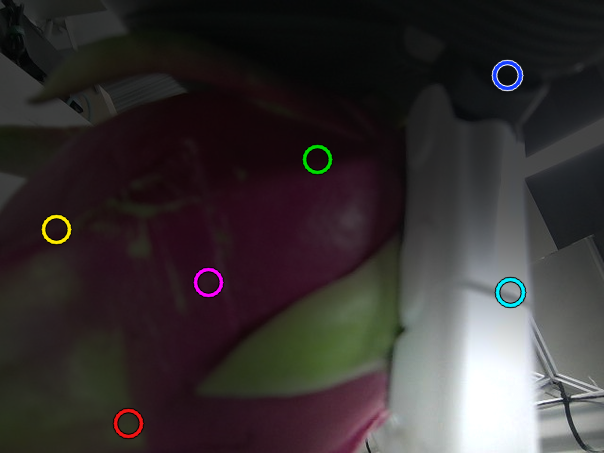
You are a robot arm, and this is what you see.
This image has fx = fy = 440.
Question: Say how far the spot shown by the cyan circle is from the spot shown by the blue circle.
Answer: 1.3 in

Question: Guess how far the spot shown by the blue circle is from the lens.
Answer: 2.6 in

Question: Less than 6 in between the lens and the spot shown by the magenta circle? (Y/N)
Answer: Y

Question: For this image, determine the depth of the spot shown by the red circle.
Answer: 2.7 in

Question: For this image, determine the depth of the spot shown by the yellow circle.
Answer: 2.5 in

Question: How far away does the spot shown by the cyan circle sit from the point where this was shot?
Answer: 2.5 in

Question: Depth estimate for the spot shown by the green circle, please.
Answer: 2.8 in

